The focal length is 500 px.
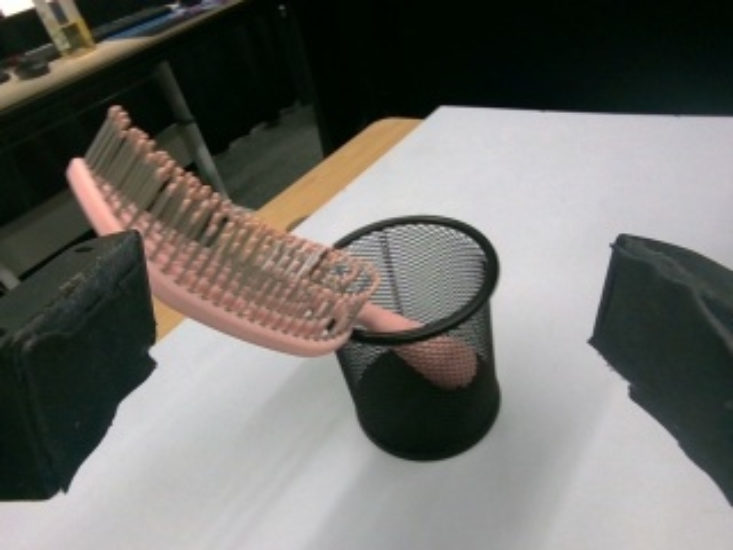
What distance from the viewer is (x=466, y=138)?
54.1cm

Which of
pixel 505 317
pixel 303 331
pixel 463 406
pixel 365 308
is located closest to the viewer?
pixel 303 331

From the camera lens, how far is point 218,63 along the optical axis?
223.4cm

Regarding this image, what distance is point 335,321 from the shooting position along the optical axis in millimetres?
191

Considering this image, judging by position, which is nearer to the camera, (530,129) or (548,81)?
(530,129)

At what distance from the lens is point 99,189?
13.8 centimetres

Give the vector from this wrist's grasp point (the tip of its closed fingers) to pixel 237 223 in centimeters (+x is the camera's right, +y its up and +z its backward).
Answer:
(-4.5, 1.9, -4.6)

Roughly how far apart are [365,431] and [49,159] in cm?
160.3

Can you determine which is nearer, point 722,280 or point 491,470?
point 722,280

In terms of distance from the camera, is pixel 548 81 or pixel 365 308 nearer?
pixel 365 308

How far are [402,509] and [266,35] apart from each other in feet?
8.34

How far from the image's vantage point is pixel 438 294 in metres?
0.28

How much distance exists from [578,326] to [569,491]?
0.11 meters

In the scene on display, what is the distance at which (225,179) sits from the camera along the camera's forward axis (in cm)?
216.4

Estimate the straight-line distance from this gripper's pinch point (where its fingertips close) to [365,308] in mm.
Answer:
110

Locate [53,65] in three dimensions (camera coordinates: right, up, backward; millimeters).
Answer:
(-760, 510, -1159)

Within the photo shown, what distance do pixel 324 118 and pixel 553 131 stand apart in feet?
3.73

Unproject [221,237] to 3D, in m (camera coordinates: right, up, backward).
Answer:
(-0.045, 0.012, -0.153)

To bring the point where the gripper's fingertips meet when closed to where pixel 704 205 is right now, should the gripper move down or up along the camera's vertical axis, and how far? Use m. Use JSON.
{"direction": "up", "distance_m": 0.053}

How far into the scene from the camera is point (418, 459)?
26.5 cm

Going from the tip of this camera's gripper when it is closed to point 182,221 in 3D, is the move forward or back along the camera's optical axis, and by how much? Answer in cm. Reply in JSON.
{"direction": "forward", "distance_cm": 3.3}

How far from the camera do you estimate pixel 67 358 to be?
6.8cm

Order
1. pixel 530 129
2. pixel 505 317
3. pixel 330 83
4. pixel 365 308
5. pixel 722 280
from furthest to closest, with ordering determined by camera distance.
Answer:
pixel 330 83 → pixel 530 129 → pixel 505 317 → pixel 365 308 → pixel 722 280

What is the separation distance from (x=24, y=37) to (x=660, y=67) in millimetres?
1534

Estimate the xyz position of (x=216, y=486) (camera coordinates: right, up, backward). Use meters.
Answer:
(-0.086, -0.121, -0.279)

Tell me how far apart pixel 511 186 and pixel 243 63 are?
87.48 inches

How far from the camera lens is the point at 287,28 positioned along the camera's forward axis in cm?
236.7
